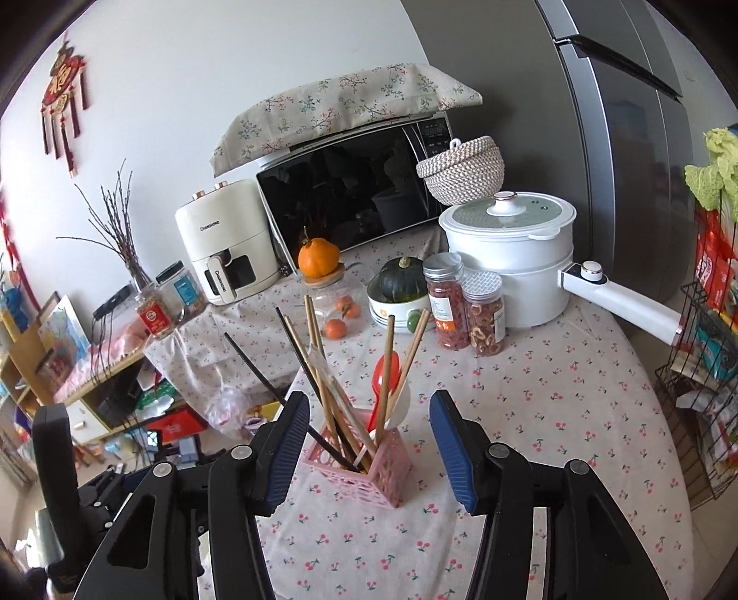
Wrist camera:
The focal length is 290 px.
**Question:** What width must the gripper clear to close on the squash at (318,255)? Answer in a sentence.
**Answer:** That'd be about 0.08 m.

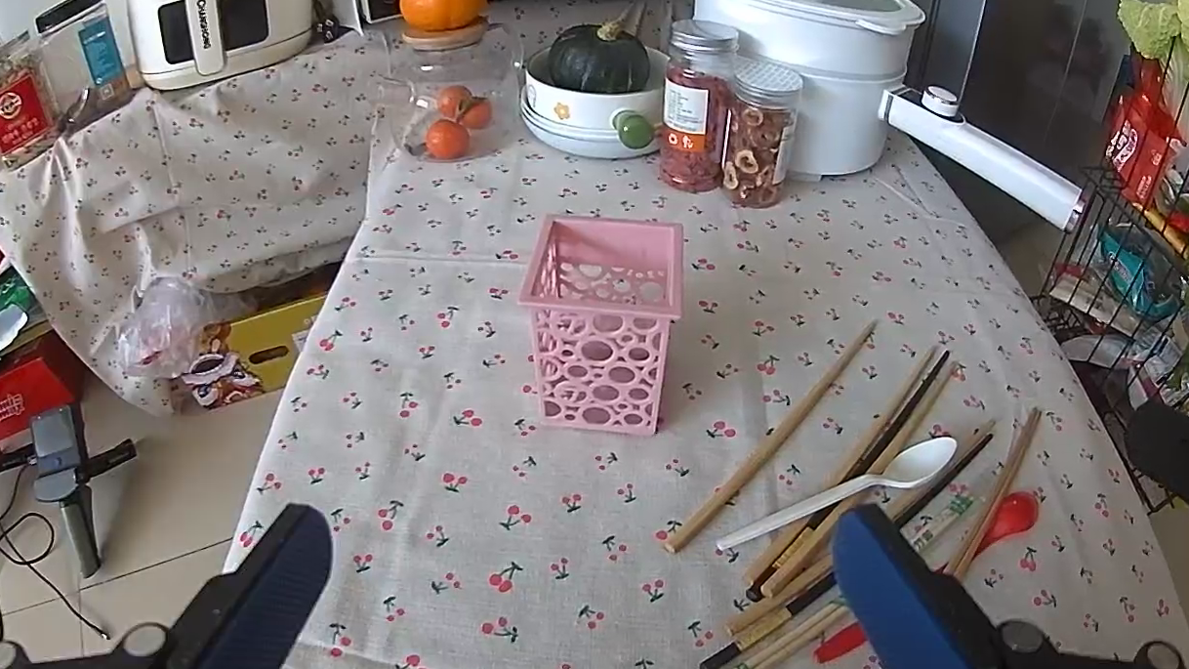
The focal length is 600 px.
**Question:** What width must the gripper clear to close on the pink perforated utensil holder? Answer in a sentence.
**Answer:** That'd be about 0.07 m.

